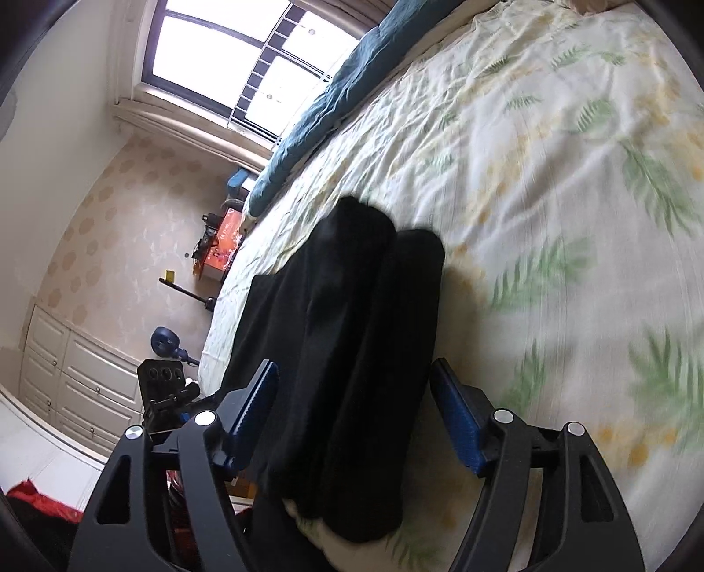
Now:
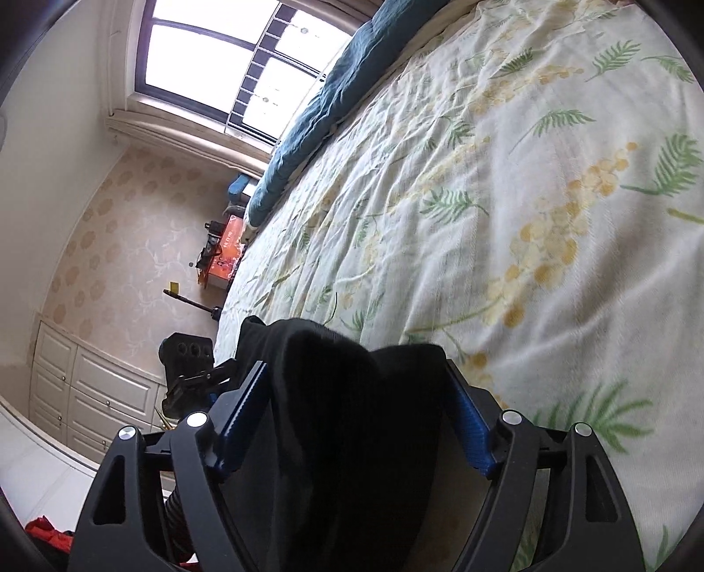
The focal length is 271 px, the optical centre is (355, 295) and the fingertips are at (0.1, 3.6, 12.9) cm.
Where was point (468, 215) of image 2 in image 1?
[452, 167]
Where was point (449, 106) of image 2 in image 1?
[442, 100]
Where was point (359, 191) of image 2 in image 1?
[364, 168]
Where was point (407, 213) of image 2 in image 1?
[406, 175]
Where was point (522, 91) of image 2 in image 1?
[497, 86]
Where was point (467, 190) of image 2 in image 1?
[451, 153]
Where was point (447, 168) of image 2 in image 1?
[438, 142]
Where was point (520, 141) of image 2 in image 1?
[491, 119]
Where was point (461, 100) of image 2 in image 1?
[452, 95]
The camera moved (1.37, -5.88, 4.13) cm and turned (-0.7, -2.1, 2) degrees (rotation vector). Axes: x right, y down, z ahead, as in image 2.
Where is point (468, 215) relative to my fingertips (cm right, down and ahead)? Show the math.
In image 1: (452, 167)
Lens distortion: too large to triangulate
Depth ≈ 13.9 cm
Right of the camera ≈ 6.4 cm
Down from the camera ≈ -4.5 cm
Offset = (right, down, depth) - fingertips = (6.4, -4.5, 13.9) - (0.1, 3.6, 12.9) = (6.3, -8.1, 1.0) cm
Between the fingers? no
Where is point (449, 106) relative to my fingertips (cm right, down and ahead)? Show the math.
In image 1: (442, 100)
Lens distortion: too large to triangulate
Depth ≈ 20.4 cm
Right of the camera ≈ 9.2 cm
Down from the camera ≈ -18.4 cm
Offset = (right, down, depth) - fingertips = (9.2, -18.4, 20.4) - (0.1, 3.6, 12.9) = (9.1, -22.0, 7.5) cm
Between the fingers? no
